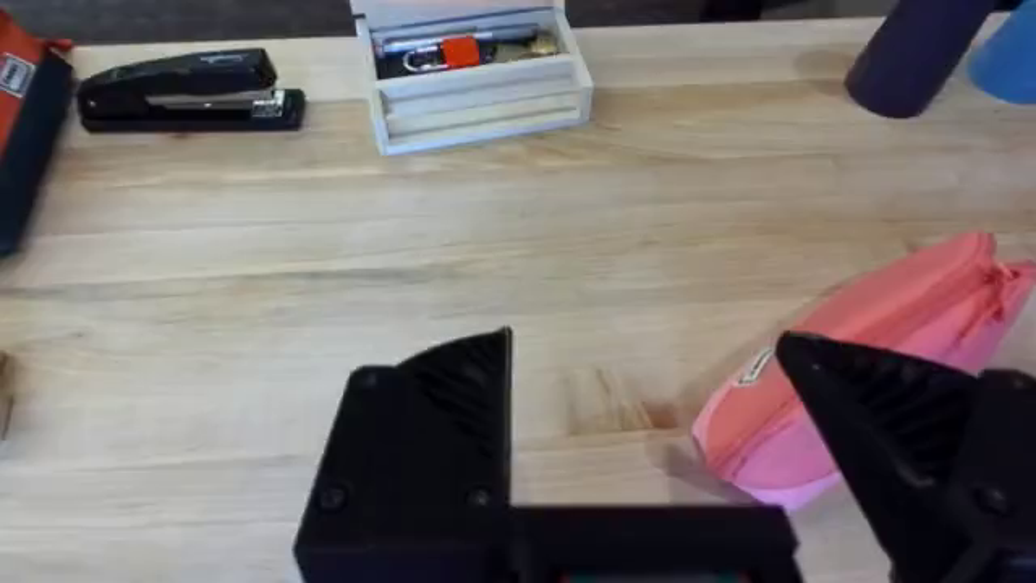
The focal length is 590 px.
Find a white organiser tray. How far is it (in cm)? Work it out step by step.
Pixel: (473, 73)
Edges: (376, 77), (576, 45)
Size in the image = sqrt((576 - 376)^2 + (77 - 45)^2) = 203 px
Physical size: about 17.4 cm
Depth = focal length * physical size / size in the image = 590 * 17.4 / 203 = 50.6 cm
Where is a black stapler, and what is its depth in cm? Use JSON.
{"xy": [188, 88], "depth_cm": 48.1}
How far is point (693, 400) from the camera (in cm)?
39.7
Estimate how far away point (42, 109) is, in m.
0.497
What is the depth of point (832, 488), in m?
0.370
